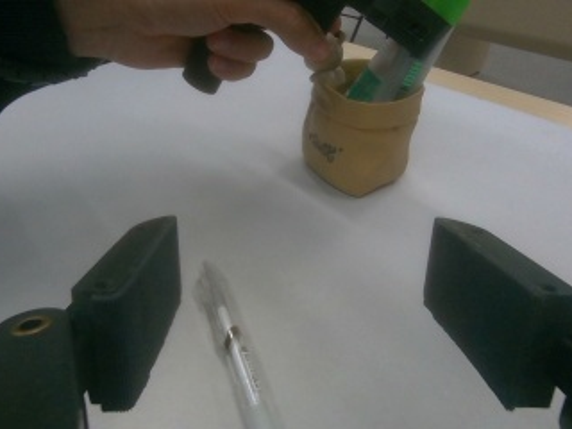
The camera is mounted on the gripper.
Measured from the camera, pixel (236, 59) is 228 mm away.
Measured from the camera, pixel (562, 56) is 1372 mm away.
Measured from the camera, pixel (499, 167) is 326 mm away.
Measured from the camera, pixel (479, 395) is 187 mm away.
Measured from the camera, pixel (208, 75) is 235 mm away.
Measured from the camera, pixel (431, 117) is 389 mm away.
